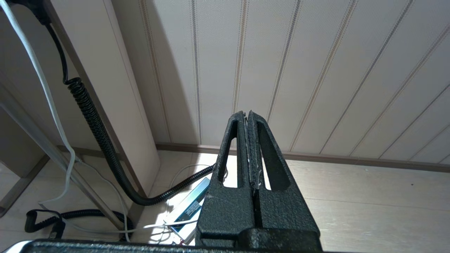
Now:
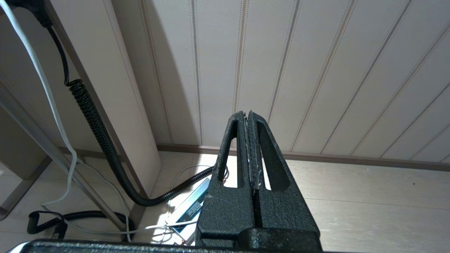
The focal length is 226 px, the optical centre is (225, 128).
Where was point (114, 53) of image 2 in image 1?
[114, 51]
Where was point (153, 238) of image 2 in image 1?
[151, 237]
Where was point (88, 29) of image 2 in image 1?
[87, 27]
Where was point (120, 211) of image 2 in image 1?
[118, 209]
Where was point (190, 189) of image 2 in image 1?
[188, 189]
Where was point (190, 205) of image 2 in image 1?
[189, 205]
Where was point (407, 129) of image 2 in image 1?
[407, 129]
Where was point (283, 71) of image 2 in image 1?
[283, 71]
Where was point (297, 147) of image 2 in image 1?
[296, 147]
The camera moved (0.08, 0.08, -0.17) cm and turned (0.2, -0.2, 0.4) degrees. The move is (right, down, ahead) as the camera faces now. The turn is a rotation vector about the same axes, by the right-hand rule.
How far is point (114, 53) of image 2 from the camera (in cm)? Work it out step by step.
Match in image 1: (114, 51)
Lens distortion: small
With the camera's turn undone = (114, 51) rotated by (-0.2, 0.2, -0.4) degrees = (115, 53)
Parallax in x = 115 - 114 = 1 px, too small to triangulate
Depth by eye: about 52.5 cm
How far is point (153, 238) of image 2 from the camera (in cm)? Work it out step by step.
Match in image 1: (151, 237)
Lens distortion: small
With the camera's turn undone = (151, 237) rotated by (-0.2, 0.2, -0.4) degrees = (153, 238)
Parallax in x = 153 - 153 = 0 px, too small to triangulate
Depth by eye: about 72.1 cm
